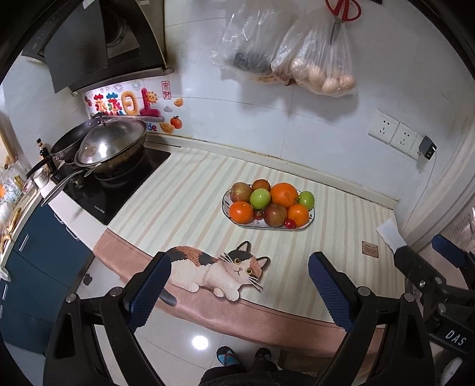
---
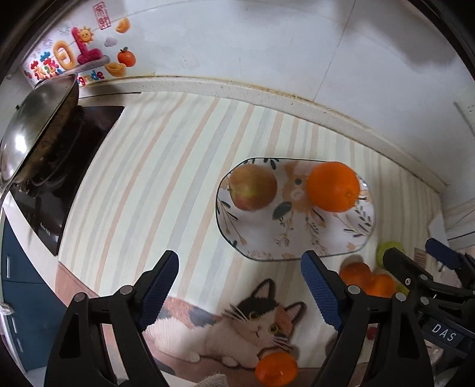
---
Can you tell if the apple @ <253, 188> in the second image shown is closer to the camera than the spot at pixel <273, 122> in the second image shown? Yes.
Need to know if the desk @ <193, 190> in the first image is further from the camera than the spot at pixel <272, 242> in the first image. Yes.
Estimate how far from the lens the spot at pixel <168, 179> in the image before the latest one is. 62.6 centimeters.
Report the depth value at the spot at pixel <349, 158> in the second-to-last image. 53.8 centimeters.
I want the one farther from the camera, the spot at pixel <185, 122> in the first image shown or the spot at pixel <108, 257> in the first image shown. The spot at pixel <185, 122> in the first image shown.
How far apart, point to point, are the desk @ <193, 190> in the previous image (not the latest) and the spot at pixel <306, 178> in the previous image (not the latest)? 41.6 centimeters.
